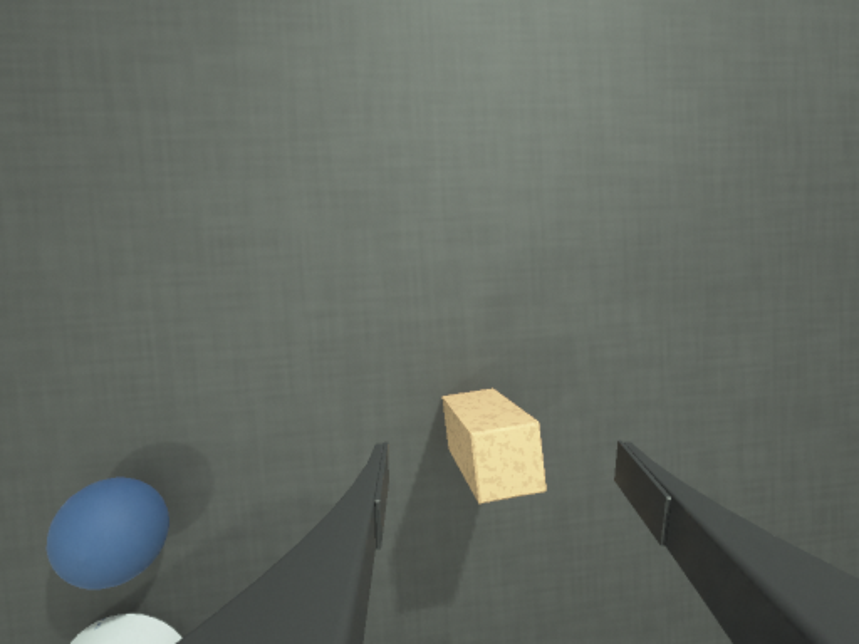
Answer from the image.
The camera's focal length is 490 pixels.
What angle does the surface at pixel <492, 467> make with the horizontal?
~0 deg
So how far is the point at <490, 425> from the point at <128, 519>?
~13.7 cm
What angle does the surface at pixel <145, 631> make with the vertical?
~0 deg
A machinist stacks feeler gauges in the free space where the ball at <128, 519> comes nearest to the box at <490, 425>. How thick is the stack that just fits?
~11.8 cm
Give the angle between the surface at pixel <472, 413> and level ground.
~90 deg
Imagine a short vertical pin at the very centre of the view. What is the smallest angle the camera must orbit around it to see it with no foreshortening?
~82 deg
